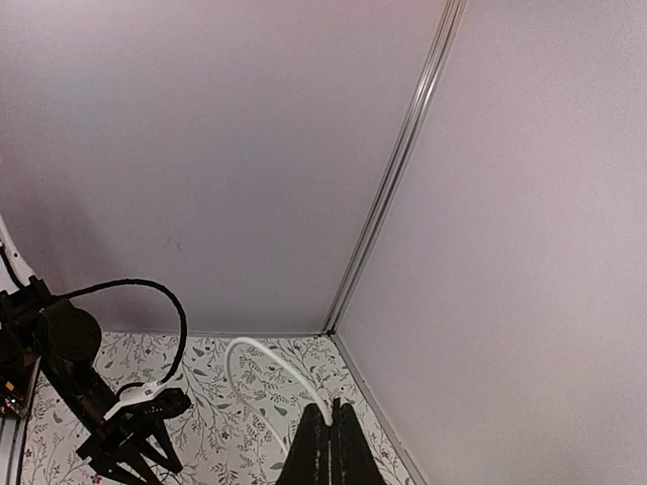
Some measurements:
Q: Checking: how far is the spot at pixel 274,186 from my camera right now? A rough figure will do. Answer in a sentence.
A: The distance between the lens and the spot at pixel 274,186 is 0.71m.
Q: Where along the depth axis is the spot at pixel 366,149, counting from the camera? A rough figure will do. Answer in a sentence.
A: The estimated depth of the spot at pixel 366,149 from the camera is 0.74m.
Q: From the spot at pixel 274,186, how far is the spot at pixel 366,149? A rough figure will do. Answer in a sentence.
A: Taking depth into account, the spot at pixel 274,186 and the spot at pixel 366,149 are 0.22m apart.
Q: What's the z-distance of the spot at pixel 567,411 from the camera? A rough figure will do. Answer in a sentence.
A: The depth of the spot at pixel 567,411 is 0.37m.
